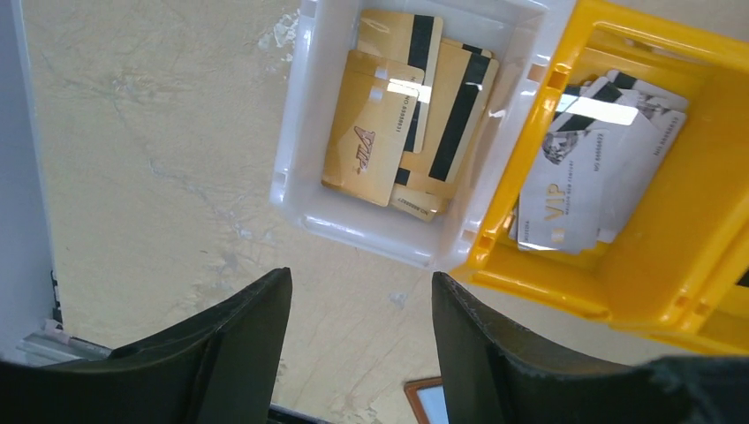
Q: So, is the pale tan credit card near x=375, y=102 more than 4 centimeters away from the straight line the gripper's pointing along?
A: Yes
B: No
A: B
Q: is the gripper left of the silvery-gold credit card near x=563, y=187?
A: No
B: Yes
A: B
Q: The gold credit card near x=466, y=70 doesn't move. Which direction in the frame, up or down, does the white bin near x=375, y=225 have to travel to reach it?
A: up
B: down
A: A
